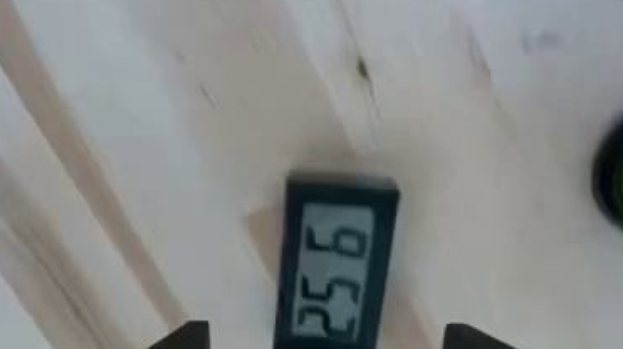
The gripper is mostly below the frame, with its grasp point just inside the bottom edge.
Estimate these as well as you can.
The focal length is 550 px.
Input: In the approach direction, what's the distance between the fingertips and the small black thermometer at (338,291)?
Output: Around 6.5 cm forward.
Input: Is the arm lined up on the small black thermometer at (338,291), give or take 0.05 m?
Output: yes
